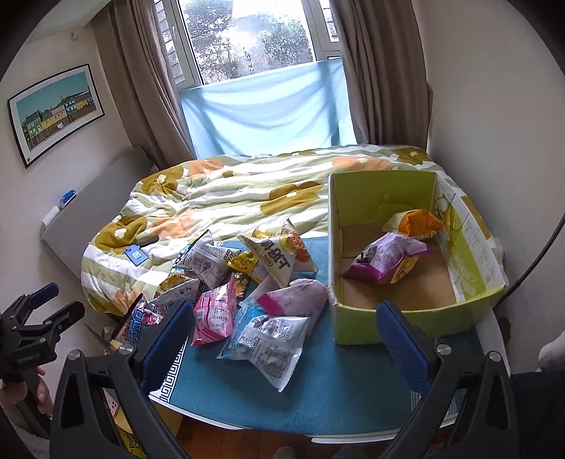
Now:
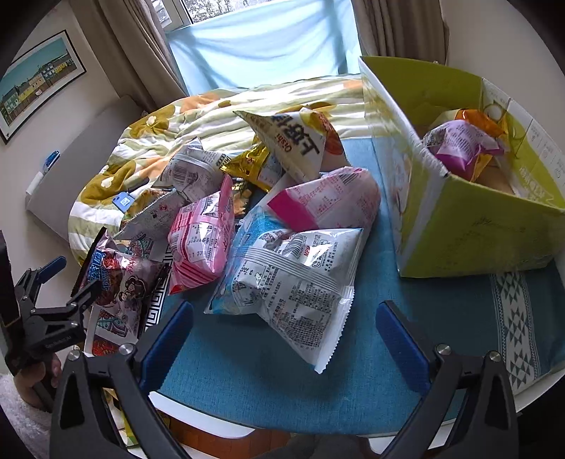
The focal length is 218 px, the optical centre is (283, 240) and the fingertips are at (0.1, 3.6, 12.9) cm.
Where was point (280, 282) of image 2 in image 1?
[260, 344]
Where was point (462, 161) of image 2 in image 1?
[379, 274]
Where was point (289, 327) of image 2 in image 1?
[264, 367]
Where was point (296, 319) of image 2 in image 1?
[268, 363]
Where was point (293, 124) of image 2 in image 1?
[274, 248]
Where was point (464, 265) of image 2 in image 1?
[372, 339]
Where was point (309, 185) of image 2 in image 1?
[280, 291]
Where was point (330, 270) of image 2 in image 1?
[287, 340]
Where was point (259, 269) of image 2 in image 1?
[250, 338]
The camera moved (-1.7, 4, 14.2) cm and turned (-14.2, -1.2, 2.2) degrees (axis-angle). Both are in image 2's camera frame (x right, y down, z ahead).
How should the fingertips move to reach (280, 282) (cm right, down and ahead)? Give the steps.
Match in image 1: (260, 344)
Lens distortion: too large to triangulate
Depth: about 13.4 cm
Right of the camera = (x - centre x) * depth / focal length = (280 - 283) * 13.4 / 218 = -0.2 cm
Down from the camera = (y - centre y) * depth / focal length = (282 - 240) * 13.4 / 218 = 2.6 cm
From the fingertips = (right, down, depth) - fingertips = (-0.2, 2.6, 13.4) - (0.1, 3.6, 12.9) = (-0.3, -1.0, 0.5) cm
Would closing now pinch that exact spot? maybe
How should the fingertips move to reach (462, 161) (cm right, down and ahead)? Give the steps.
Match in image 1: (379, 274)
Lens distortion: too large to triangulate
Depth: about 13.0 cm
Right of the camera: about 15.4 cm
Down from the camera: about -6.8 cm
From the fingertips = (right, down, depth) - fingertips = (15.4, -6.8, 13.0) - (0.1, 3.6, 12.9) = (15.3, -10.4, 0.1) cm
Would closing now pinch that exact spot? no
